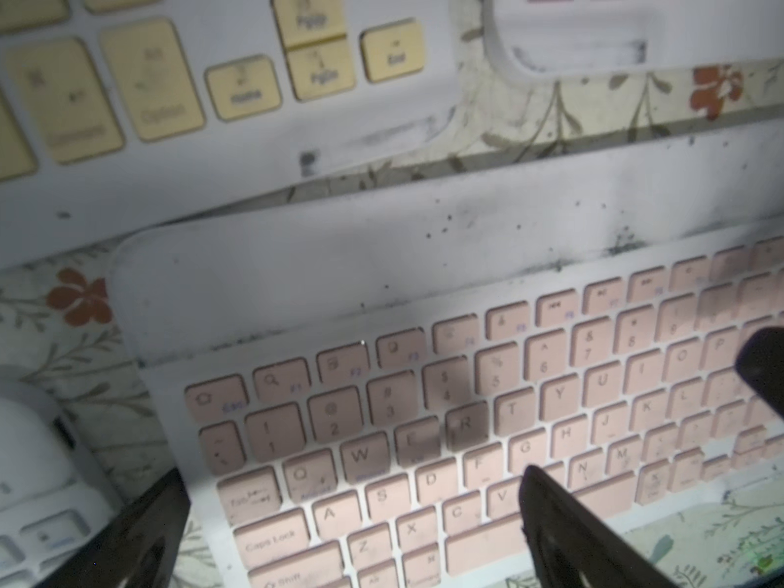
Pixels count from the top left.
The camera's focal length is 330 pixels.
Prompt: In order to align with the yellow-keyed keypad at <52, 68>, should the arm translate left or right?
Response: Left

Prompt: remaining fingertip advance to the yellow-keyed keypad at <52, 68> in m?
Response: 0.010 meters

